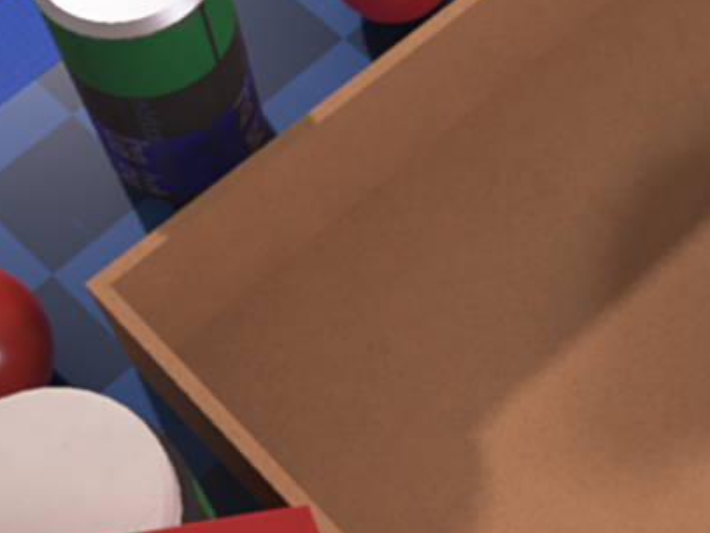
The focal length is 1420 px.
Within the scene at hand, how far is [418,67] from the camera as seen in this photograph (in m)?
0.547

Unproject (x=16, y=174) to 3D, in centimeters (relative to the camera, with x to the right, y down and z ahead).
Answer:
(-13.9, -3.8, 61.3)

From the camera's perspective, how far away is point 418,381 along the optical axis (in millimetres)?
553

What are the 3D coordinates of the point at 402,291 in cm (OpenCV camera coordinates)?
(1.9, 1.0, 57.0)

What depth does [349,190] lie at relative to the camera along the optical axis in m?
0.578

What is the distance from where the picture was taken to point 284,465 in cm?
54.2

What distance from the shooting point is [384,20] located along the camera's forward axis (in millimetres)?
611

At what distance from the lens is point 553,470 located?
1.744 ft

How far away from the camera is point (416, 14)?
0.609 meters

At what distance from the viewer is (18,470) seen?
0.412 meters

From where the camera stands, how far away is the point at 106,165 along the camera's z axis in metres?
0.611
